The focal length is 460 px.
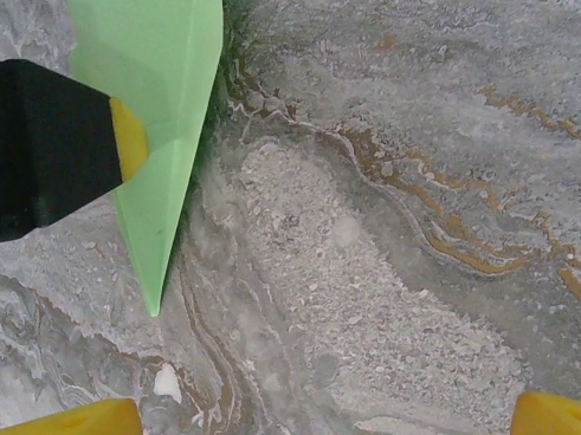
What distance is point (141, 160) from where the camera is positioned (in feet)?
0.700

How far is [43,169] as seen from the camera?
173 mm

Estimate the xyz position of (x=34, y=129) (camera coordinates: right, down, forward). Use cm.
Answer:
(-9.0, -3.1, 17.1)

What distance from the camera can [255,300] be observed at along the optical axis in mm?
206

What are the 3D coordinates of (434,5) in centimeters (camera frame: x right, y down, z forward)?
(5.3, -7.8, 17.0)

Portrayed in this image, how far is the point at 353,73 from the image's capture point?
0.188 metres

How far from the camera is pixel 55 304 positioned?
1.008 feet

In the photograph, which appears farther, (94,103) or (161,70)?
(161,70)

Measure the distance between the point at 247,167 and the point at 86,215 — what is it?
133 mm

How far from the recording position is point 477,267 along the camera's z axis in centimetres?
14.9

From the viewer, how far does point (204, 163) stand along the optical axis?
0.235m

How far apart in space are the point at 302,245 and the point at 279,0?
113 millimetres

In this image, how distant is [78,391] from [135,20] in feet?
0.709

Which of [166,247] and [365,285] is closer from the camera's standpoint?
[365,285]

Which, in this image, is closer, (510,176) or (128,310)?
(510,176)

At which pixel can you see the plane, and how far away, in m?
[161,66], 0.246 m

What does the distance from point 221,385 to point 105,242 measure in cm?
12.0

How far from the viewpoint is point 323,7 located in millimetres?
200
